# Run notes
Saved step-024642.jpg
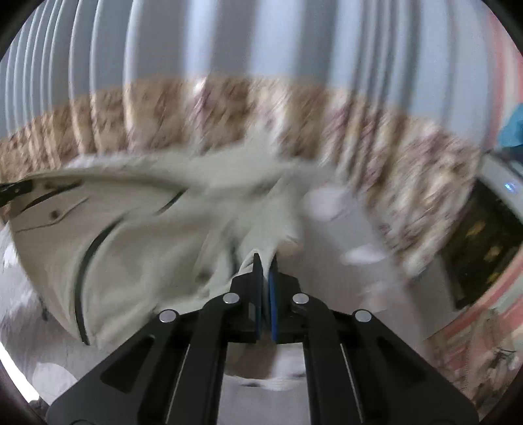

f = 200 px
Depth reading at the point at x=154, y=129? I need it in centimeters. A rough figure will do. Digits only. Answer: 59
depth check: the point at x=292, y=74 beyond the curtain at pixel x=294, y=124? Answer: no
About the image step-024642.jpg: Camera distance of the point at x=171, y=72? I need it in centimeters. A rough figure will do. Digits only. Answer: 51
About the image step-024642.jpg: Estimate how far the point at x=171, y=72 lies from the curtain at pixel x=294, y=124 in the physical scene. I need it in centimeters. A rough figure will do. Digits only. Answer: 45
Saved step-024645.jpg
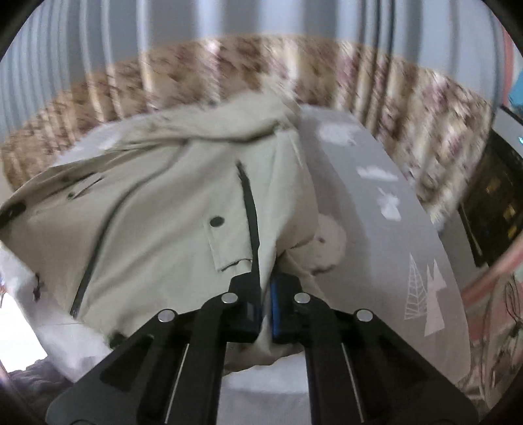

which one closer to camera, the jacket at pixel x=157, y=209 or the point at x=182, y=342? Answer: point at x=182, y=342
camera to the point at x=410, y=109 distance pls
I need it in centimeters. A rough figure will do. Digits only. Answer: 55
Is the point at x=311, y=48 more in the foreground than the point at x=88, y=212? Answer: no
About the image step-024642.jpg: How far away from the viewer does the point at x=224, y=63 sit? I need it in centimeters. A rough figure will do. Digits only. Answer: 50
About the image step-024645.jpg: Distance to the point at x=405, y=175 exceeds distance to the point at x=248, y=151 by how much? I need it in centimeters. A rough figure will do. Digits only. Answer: 36
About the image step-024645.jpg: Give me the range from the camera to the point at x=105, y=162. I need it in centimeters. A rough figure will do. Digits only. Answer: 31
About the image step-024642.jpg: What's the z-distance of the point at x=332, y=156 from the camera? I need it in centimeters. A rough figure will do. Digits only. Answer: 62
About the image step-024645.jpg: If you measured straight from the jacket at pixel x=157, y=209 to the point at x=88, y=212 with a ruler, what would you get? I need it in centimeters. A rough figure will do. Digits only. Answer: 12
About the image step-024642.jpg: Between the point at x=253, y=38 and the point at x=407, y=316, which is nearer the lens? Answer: point at x=407, y=316
